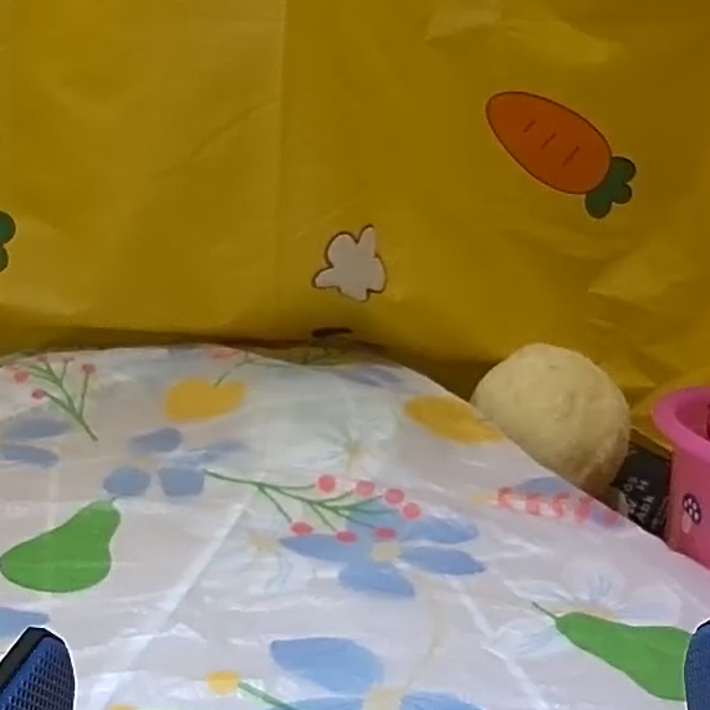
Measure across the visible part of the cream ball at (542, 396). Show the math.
Actual size ~ 13.4 cm
Edges: (496, 365), (626, 452)
Size in pixels = sqrt((626 - 496)**2 + (452 - 365)**2) = 156 px
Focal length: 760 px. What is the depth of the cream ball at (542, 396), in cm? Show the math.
Distance = focal length * actual size / size in pixels = 760 * 13.4 / 156 = 65.3 cm
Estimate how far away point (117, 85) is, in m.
0.477
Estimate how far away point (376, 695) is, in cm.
29.5
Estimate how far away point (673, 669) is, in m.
0.320
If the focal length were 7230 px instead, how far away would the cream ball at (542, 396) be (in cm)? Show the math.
Distance = focal length * actual size / size in pixels = 7230 * 13.4 / 156 = 621.0 cm
